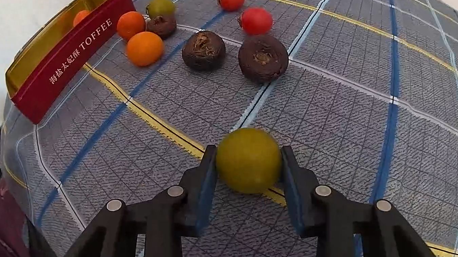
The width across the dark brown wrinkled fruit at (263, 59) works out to 3.9 cm.
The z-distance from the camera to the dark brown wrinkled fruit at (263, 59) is 15.8 cm.
